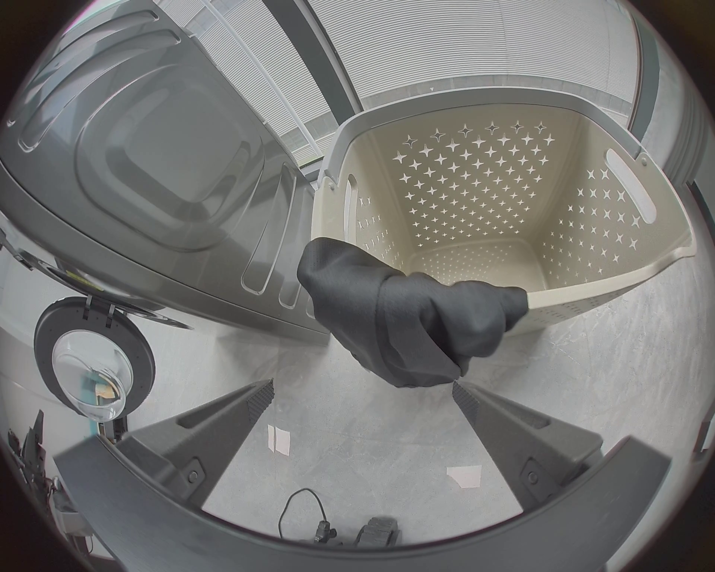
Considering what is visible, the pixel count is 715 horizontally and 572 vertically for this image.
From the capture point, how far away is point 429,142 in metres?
0.225

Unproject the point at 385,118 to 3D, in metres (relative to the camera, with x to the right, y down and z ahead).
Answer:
(0.036, -0.218, 0.203)

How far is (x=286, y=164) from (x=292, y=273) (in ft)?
0.797

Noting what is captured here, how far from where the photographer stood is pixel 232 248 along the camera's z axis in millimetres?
245

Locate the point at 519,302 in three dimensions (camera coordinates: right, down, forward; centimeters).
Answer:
(10.2, 1.1, 10.0)

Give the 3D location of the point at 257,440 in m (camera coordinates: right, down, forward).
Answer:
(-0.314, 0.485, 0.458)

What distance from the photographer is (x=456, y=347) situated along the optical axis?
0.354ft

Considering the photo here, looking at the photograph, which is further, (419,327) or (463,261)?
(463,261)

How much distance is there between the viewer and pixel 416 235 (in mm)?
421

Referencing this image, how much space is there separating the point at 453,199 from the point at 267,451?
80.4 cm

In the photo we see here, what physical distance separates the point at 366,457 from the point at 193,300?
1.517 ft

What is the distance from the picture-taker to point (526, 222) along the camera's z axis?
1.039ft

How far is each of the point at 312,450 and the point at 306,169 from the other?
1039 mm

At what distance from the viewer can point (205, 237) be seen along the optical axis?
20.4 centimetres

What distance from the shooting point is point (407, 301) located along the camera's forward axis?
3.65 inches

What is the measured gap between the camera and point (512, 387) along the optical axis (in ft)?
0.977

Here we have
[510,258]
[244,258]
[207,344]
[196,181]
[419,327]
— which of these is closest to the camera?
[419,327]

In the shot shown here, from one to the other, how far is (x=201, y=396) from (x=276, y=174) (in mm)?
914

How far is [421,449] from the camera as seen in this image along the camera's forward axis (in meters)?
0.319

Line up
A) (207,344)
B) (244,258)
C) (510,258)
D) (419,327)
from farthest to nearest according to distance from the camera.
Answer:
(207,344) > (510,258) > (244,258) > (419,327)

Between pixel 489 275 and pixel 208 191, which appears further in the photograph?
pixel 489 275

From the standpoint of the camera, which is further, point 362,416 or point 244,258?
point 362,416

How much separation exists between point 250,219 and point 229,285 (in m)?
0.111
